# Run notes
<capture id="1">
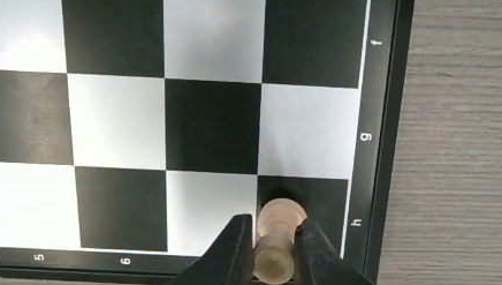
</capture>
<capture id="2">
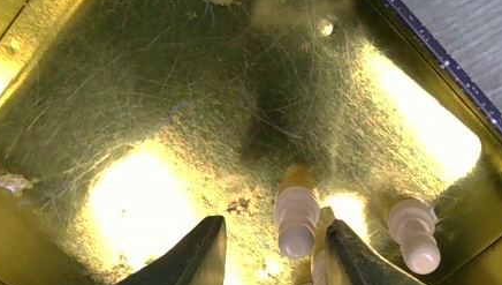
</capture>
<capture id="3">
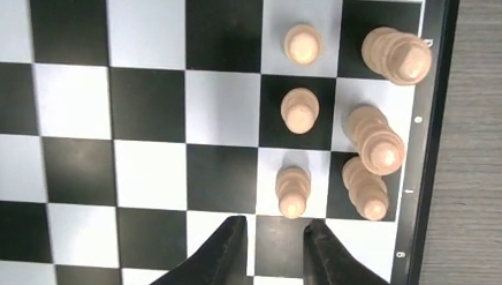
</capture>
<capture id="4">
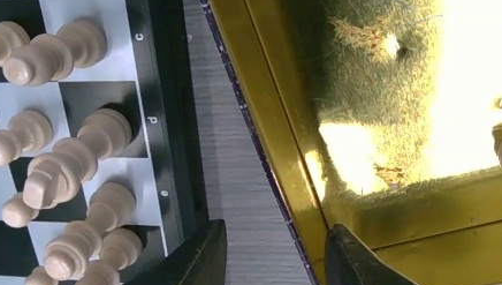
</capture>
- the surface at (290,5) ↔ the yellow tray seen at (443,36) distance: 5.6 centimeters.
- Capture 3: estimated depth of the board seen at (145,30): 21.0 centimeters.
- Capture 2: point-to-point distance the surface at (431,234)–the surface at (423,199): 1.8 centimeters.
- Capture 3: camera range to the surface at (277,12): 20.3 centimeters.
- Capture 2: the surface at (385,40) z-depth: 15.4 centimeters.
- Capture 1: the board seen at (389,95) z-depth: 16.4 centimeters.
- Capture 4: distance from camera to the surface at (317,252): 18.0 centimeters.
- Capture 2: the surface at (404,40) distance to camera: 15.4 centimeters.
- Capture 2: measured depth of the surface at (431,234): 15.6 centimeters.
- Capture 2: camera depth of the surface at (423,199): 17.0 centimeters.
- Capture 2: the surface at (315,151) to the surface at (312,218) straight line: 2.3 centimeters.
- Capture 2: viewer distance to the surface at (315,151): 16.8 centimeters.
